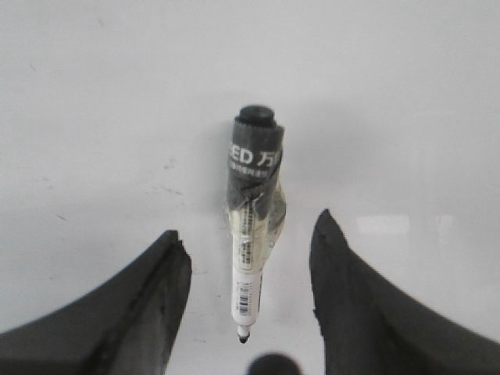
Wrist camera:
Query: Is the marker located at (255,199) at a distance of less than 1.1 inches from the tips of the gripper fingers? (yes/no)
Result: no
